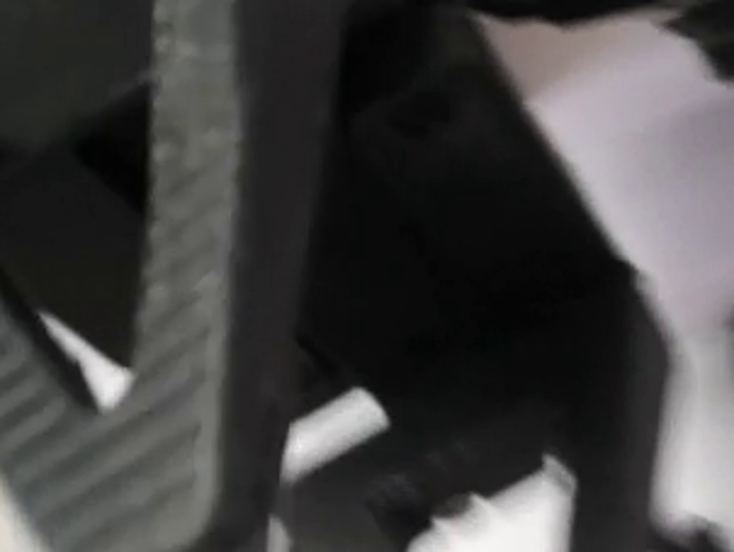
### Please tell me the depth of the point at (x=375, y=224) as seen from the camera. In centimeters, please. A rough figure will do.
17 cm

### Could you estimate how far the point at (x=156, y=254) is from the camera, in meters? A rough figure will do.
0.09 m

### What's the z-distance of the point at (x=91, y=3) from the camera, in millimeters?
119 mm

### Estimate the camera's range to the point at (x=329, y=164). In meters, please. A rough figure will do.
0.16 m

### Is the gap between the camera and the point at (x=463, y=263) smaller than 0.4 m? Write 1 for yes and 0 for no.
1

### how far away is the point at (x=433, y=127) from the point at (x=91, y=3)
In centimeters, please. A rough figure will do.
5 cm

